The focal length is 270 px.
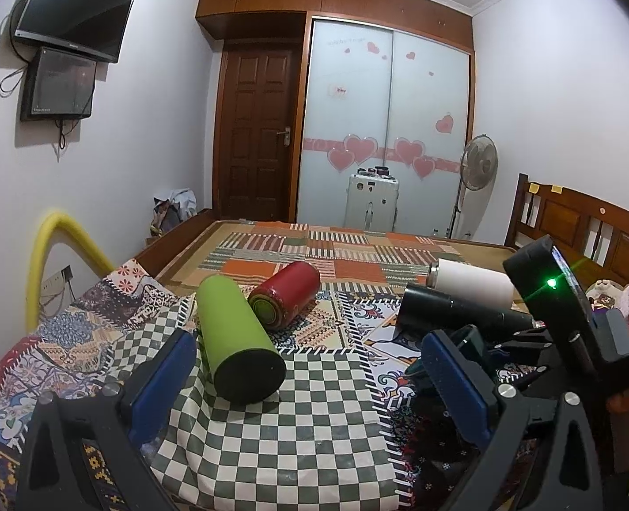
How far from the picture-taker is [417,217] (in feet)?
7.60

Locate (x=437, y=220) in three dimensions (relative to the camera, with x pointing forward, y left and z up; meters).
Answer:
(2.319, -1.136, 0.325)

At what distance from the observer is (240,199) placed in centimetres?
286.9

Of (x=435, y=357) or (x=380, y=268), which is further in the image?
(x=380, y=268)

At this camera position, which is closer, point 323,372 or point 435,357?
point 435,357

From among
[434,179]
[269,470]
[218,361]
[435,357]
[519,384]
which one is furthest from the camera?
[434,179]

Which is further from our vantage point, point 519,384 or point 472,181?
point 472,181

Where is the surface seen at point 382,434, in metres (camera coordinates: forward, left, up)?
(0.193, -0.059, -0.154)

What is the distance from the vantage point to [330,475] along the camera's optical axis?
15.4 centimetres

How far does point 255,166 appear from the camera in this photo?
2745mm

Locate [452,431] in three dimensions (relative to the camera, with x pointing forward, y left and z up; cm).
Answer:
(18.5, -12.6, -16.0)

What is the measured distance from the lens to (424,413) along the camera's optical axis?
175mm

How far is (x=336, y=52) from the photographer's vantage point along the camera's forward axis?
1799 mm

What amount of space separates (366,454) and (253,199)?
2888 mm

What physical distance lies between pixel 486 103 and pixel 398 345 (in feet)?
7.98

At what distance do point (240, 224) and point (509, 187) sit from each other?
186.6cm

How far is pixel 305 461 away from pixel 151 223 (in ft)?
6.58

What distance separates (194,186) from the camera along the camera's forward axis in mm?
2503

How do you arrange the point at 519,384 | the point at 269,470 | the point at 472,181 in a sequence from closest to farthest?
1. the point at 519,384
2. the point at 269,470
3. the point at 472,181

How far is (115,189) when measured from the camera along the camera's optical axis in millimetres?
1231

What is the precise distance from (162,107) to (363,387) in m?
2.18

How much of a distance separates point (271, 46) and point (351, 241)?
2.44 meters

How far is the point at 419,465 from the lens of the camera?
0.16m
